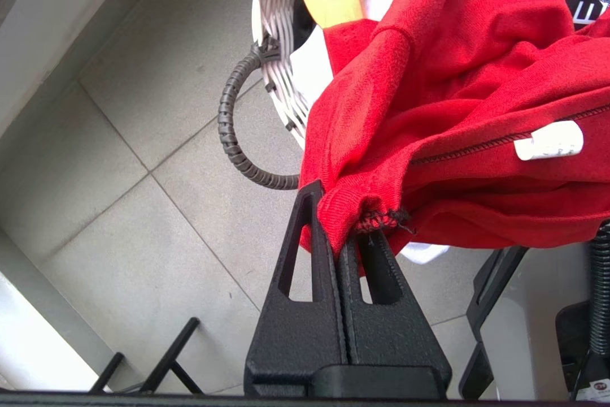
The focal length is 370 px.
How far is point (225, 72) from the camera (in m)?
0.665
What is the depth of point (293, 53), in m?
0.322
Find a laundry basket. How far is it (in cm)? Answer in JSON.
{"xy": [274, 34], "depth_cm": 30.8}
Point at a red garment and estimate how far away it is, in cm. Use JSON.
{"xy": [460, 74], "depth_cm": 19.4}
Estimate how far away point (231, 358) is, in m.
1.024
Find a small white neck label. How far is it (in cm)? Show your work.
Location: (557, 139)
Endpoints: (514, 144), (582, 136)
Span in pixels = √((582 − 514)² + (144 − 136)²) = 68 px
Actual span ≈ 2.5 cm
Distance from the camera = focal length × actual span / span in pixels = 370 × 2.5 / 68 = 13.6 cm
